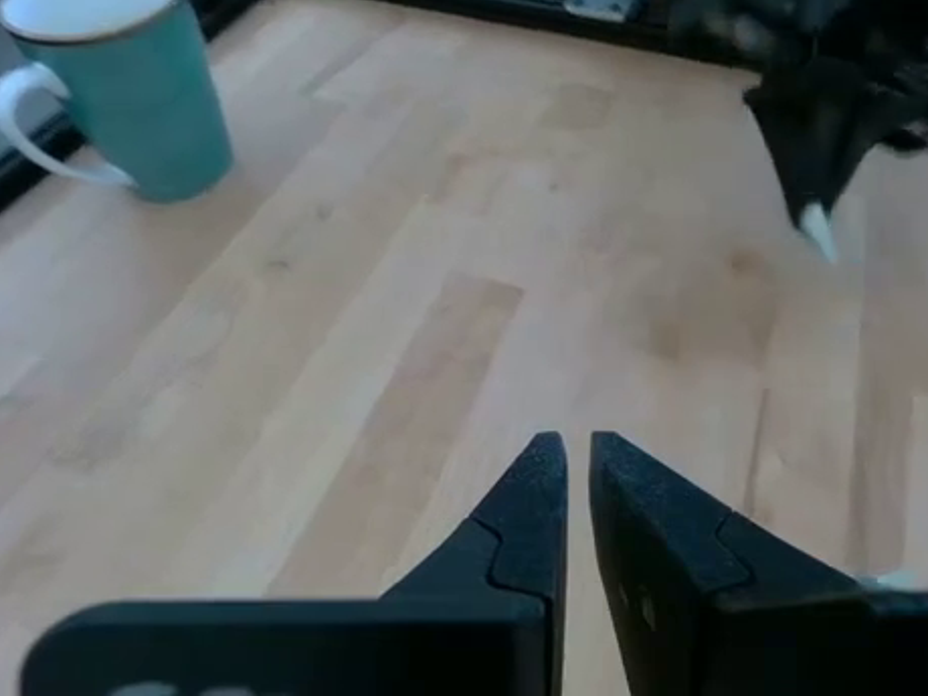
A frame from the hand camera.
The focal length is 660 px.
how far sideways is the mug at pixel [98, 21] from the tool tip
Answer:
Probably 228 millimetres to the left.
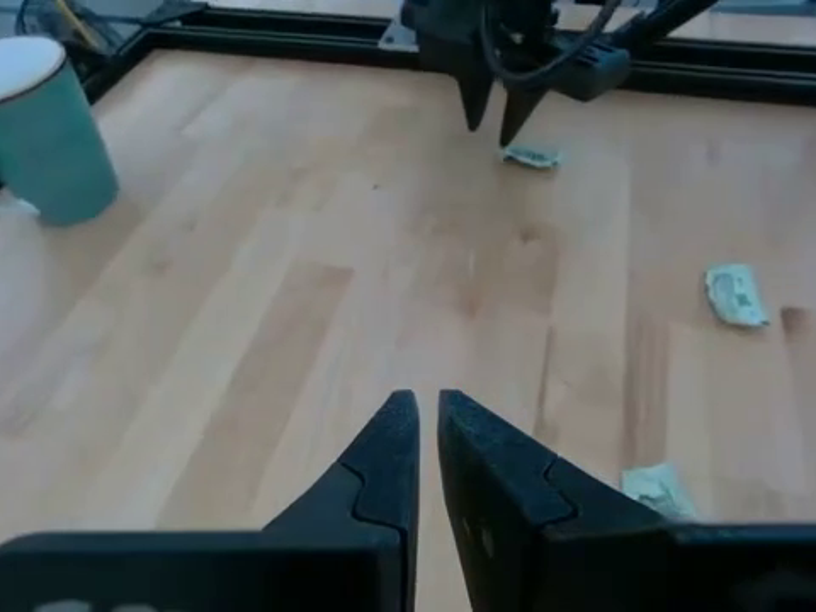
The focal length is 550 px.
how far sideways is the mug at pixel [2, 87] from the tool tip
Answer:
Probably 258 millimetres to the left.
